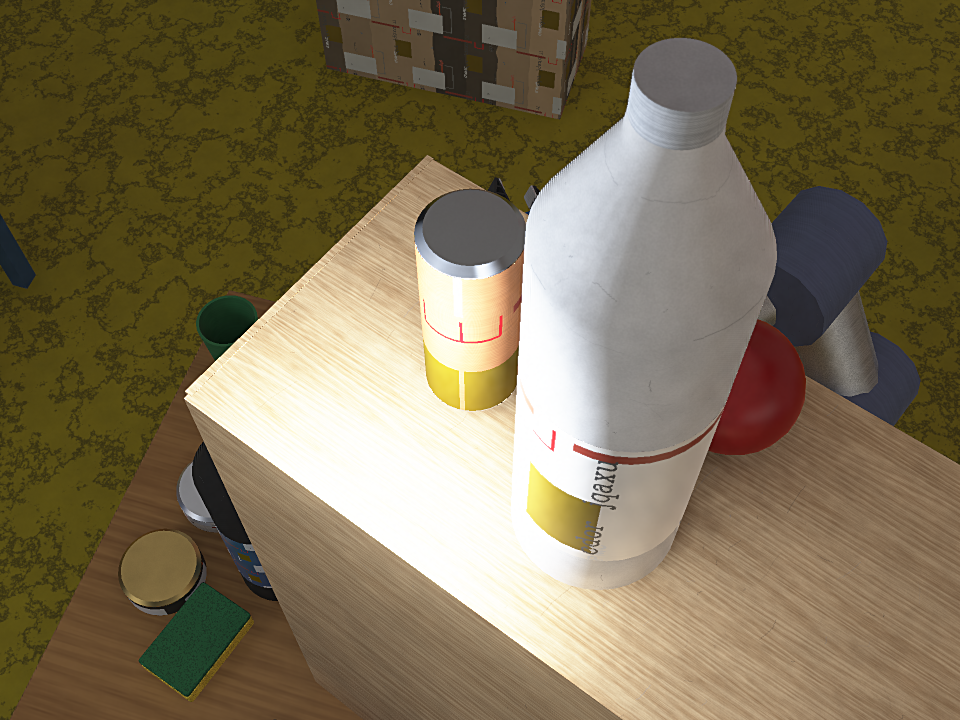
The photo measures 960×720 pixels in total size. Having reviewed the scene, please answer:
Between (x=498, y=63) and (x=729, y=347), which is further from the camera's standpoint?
(x=498, y=63)

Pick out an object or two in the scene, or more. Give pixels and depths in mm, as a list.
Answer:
- bottle (634, 322): 364 mm

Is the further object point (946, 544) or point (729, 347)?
point (946, 544)

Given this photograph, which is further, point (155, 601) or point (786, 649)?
point (155, 601)

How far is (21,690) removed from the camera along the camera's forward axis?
2.026 m

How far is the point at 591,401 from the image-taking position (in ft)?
1.339

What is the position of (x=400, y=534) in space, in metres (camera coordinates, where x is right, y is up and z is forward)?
(-0.042, -0.091, 0.582)

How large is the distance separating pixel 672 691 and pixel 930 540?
0.161 meters

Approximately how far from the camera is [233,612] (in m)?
1.127

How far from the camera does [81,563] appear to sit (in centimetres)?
215.3

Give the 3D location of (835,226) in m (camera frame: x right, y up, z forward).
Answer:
(0.297, 0.112, 0.930)

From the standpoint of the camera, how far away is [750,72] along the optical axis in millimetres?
2839

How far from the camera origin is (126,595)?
3.711 ft

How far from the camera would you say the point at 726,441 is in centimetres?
56.3

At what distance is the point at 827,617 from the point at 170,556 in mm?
774

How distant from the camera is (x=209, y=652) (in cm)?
110.5

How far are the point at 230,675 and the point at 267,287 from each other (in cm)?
147.2

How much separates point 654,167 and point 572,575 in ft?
0.898
